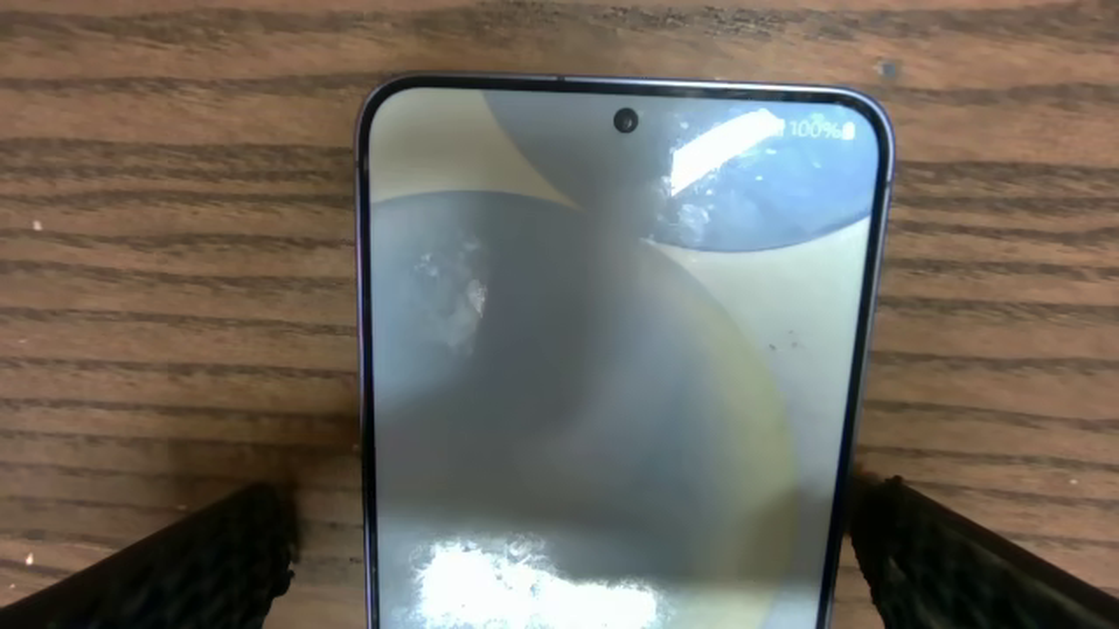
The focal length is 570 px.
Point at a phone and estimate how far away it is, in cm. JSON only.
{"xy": [623, 350], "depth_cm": 8.5}
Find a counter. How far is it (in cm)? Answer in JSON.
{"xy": [175, 262], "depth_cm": 9.0}
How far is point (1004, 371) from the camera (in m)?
0.094
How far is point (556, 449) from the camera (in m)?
0.087
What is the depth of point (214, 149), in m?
0.087
